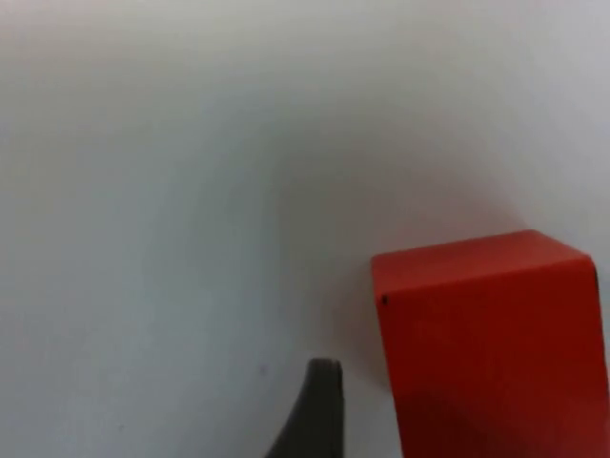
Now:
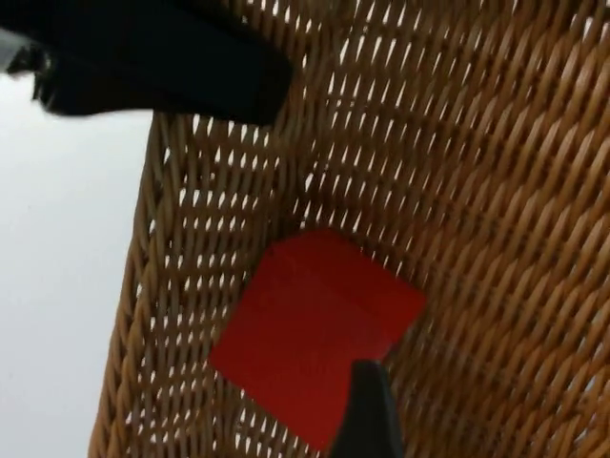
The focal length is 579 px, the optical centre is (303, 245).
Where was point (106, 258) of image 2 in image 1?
out of view
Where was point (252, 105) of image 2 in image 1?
out of view
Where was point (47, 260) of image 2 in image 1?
out of view
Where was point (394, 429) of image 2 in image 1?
on the gripper
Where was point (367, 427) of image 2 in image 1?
on the gripper
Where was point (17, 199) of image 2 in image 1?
out of view
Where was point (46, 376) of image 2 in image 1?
out of view
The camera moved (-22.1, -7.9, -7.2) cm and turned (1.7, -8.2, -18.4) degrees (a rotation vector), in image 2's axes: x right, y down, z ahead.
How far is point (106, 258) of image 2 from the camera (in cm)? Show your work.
Same point in image 1: out of view, so can't triangulate
Depth by eye ~ 35.1 cm
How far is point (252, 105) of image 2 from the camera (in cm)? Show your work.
Same point in image 1: out of view, so can't triangulate
Depth by eye ~ 17.7 cm
